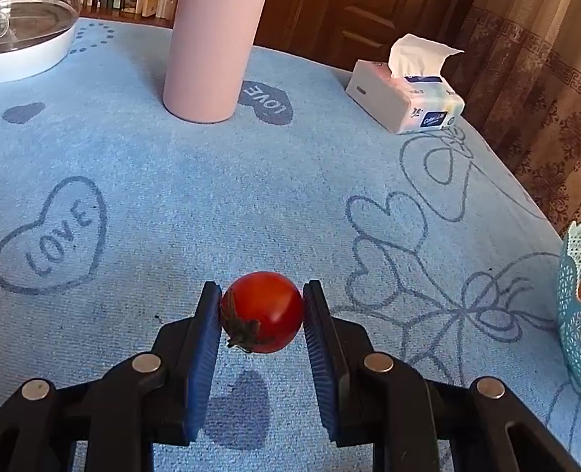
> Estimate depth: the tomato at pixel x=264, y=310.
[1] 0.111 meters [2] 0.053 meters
[1]
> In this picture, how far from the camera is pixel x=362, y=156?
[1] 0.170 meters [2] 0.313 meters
[2]
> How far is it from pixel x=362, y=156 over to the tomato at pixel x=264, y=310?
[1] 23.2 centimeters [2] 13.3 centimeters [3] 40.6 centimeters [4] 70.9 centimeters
[1]
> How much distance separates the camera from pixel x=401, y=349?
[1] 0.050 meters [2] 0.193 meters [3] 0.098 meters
[2]
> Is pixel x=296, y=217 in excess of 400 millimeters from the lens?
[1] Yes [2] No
[2]
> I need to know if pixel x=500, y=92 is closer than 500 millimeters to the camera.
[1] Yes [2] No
[2]
